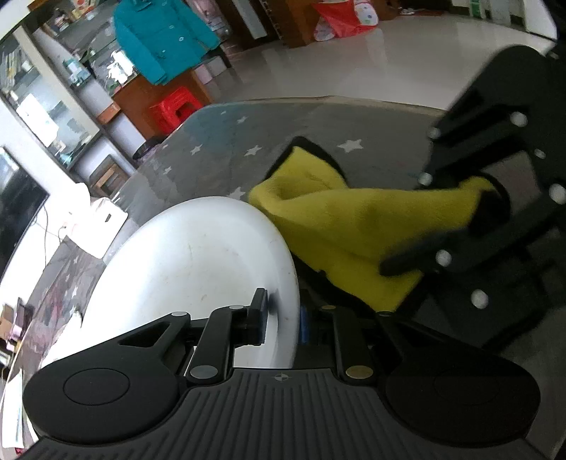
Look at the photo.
Estimate how far the spot at (216, 234) lies from the spot at (279, 302) in the physical scene. Answer in centimeters. 8.8cm or so.
What is the distance between the spot at (91, 97) and the spot at (410, 37), measured point to point, in centimeters? The distance is about 335.1cm.
Say the depth of the spot at (216, 234). Answer in centimeters. About 19.8cm from the camera.
the depth at the spot at (203, 135), in centimeters? 42.8cm, roughly.
When you look at this picture and think about how far things are from the camera, which would you say is nearer, the spot at (188, 293) or the spot at (410, 37)? The spot at (188, 293).
Between the spot at (279, 302) and the spot at (91, 97), which is at greater depth? The spot at (91, 97) is farther.
how far away is the spot at (224, 55) from the camera in this shot
Answer in centimeters. 376.3cm from the camera.
Based on this photo, what's the distance between the spot at (188, 293) and the spot at (224, 55), in centimeters? Best guess: 481.8cm.
